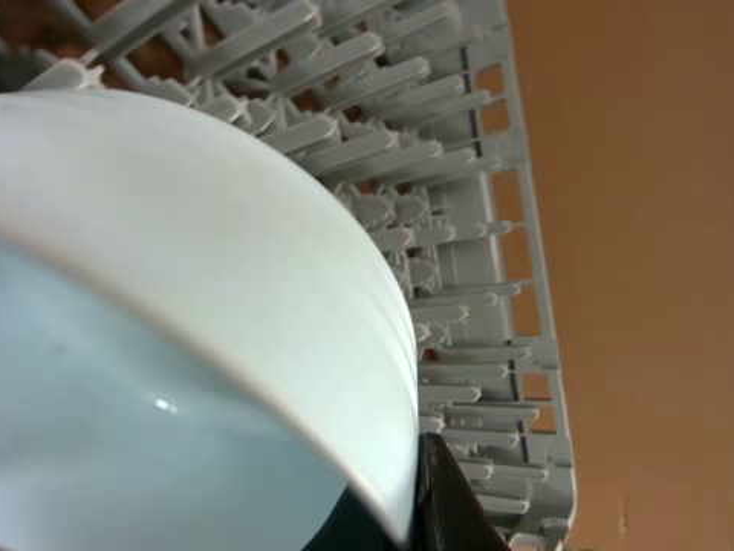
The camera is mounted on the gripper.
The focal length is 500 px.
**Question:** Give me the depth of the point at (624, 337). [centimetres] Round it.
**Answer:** I'd estimate 51 cm.

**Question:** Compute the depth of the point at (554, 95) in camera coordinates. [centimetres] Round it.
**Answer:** I'd say 52 cm.

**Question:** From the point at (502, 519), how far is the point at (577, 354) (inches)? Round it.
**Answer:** Best guess: 8 in.

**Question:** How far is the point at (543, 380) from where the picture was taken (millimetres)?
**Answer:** Close to 434 mm.

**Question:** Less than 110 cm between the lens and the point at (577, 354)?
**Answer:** Yes

